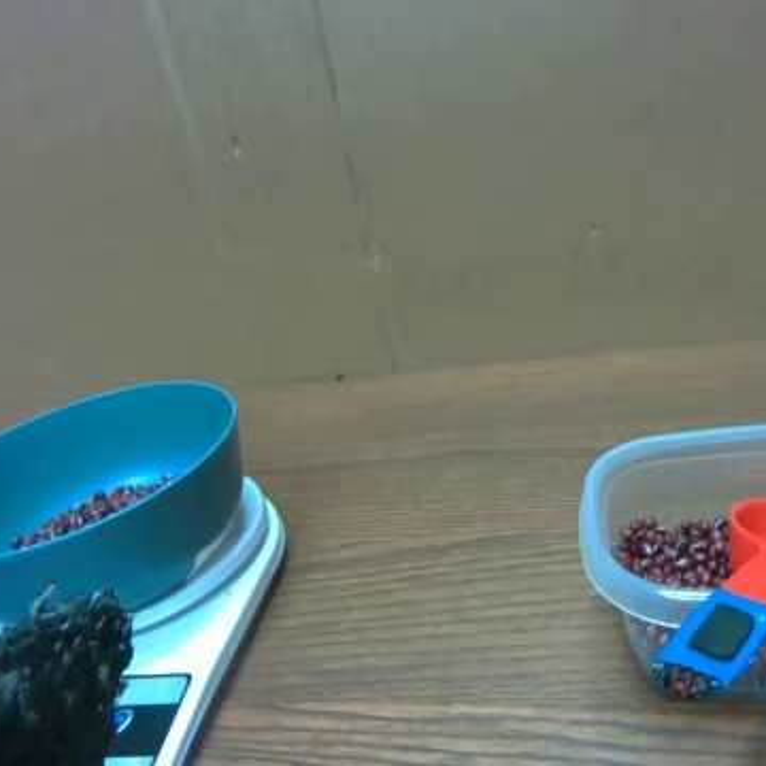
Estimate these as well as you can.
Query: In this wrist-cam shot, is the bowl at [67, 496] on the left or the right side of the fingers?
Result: left
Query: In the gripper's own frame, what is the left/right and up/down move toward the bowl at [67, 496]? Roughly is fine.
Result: left 25 centimetres and down 17 centimetres
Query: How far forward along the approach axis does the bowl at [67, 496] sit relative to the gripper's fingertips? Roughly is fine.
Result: 28 centimetres
